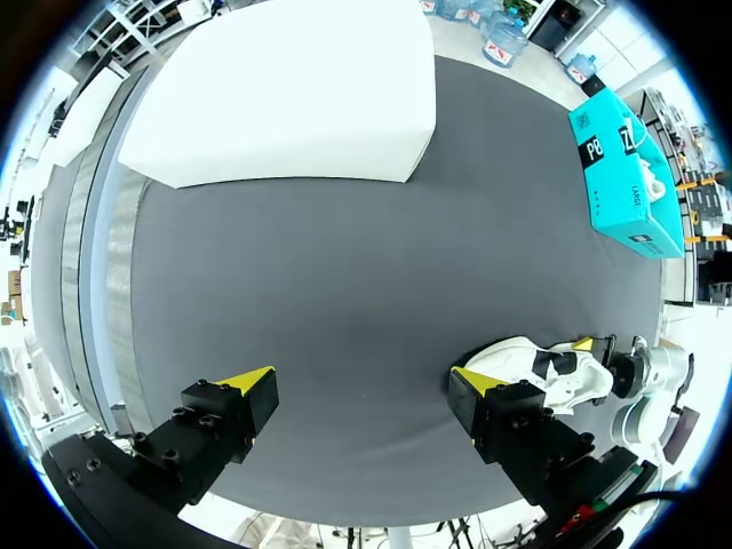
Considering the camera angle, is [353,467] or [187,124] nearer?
[187,124]

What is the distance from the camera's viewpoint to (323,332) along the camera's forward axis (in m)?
0.30

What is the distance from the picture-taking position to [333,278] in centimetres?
30.3

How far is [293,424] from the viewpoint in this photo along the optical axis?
30.9 centimetres

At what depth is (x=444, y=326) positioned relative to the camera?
12.06 inches

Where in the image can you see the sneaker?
[538, 364]

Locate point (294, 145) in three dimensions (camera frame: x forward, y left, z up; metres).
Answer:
(0.206, 0.069, 0.133)

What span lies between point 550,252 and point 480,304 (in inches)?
6.41

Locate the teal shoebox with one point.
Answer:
[623,172]

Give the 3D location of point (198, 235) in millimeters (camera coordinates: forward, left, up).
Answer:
(298, 249, 69)

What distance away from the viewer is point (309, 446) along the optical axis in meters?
0.31

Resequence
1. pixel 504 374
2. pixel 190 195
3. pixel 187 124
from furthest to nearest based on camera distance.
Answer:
pixel 190 195 > pixel 504 374 > pixel 187 124

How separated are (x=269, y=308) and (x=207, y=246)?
13.5 cm

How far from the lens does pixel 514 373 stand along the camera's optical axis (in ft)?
0.83

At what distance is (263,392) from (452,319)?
10.75 inches

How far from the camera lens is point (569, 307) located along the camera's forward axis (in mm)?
309

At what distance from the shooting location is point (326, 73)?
0.15 meters

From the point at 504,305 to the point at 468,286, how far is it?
70mm
